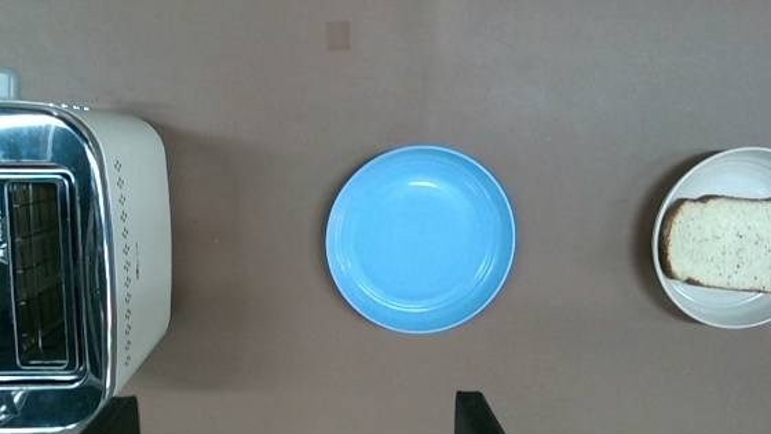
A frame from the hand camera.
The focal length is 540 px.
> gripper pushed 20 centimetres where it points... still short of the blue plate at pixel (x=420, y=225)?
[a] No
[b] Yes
[b] Yes
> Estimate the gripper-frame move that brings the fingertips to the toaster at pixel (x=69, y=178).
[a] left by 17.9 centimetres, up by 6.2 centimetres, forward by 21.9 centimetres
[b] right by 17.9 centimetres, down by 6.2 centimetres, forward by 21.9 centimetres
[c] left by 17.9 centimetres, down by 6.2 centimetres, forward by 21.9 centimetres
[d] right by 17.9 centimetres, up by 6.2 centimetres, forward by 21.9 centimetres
[a] left by 17.9 centimetres, up by 6.2 centimetres, forward by 21.9 centimetres
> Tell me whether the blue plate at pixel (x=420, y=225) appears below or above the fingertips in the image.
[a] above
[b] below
[a] above
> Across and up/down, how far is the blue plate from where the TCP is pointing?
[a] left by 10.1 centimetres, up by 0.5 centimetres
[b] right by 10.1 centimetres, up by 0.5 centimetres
[b] right by 10.1 centimetres, up by 0.5 centimetres
